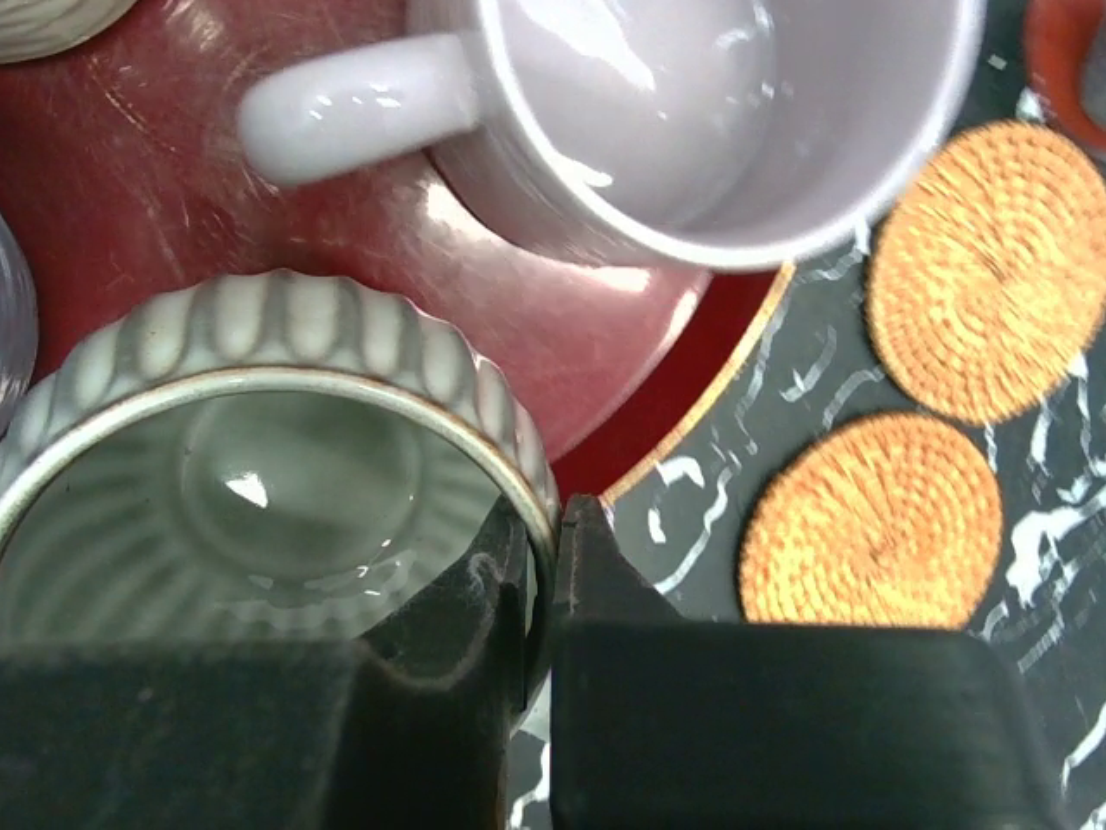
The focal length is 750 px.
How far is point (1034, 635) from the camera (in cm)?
31.1
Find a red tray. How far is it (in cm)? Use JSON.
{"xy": [90, 134], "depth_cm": 17.3}
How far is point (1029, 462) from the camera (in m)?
0.284
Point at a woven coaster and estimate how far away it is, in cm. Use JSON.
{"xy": [992, 277], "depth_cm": 24.9}
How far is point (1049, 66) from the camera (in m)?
0.237
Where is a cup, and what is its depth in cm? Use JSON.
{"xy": [650, 130], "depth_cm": 20.3}
